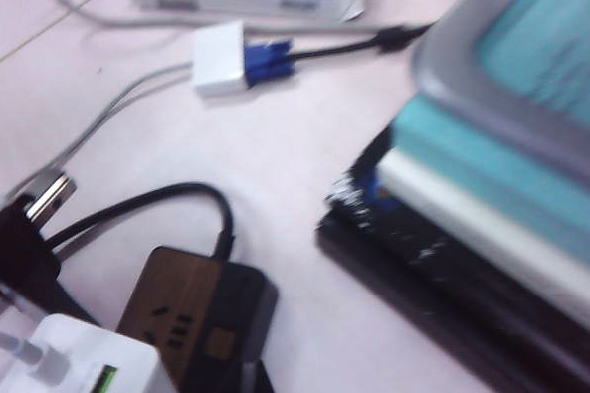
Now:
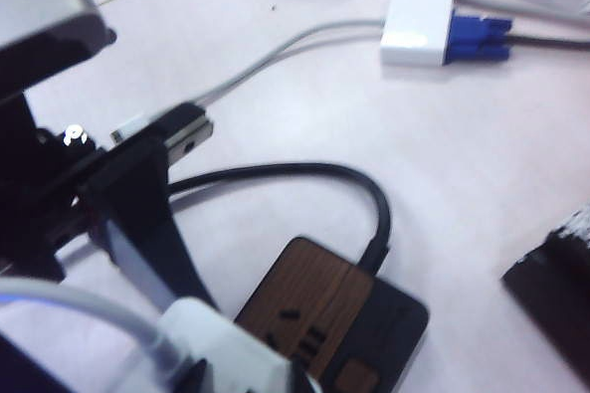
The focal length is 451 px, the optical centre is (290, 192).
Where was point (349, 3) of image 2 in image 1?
[165, 52]
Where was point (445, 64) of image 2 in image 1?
[249, 87]
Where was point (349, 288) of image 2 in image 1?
[202, 276]
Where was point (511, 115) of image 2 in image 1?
[305, 113]
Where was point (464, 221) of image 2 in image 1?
[287, 201]
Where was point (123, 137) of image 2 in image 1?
out of view
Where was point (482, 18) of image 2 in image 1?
[267, 44]
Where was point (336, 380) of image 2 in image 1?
[205, 347]
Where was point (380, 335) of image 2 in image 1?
[232, 303]
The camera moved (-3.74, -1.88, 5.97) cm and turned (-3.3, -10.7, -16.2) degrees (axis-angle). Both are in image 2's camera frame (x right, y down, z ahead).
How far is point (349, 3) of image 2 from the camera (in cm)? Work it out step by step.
Same point in image 1: (165, 52)
Lens distortion: small
With the camera's turn undone = (165, 52) rotated by (3.3, 10.7, 16.2) degrees = (296, 9)
Parallax in x = 296 - 349 = -53 px
Pixels from centre = 296 - 290 = 6 px
Depth = (focal length * move right - pixels from centre * move ahead) / parallax = (451 * (-3.74) - 6 * 5.97) / (-53) = (-1686.74 - 35.82) / (-53) = -1722.56 / (-53) = 32.5 cm
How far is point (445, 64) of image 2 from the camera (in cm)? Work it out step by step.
Same point in image 1: (249, 87)
Lens distortion: small
With the camera's turn undone = (249, 87) rotated by (3.3, 10.7, 16.2) degrees = (368, 63)
Parallax in x = 368 - 445 = -77 px
Pixels from centre = 368 - 290 = 78 px
Depth = (focal length * move right - pixels from centre * move ahead) / parallax = (451 * (-3.74) - 78 * 5.97) / (-77) = (-1686.74 - 465.66) / (-77) = -2152.4 / (-77) = 28.0 cm
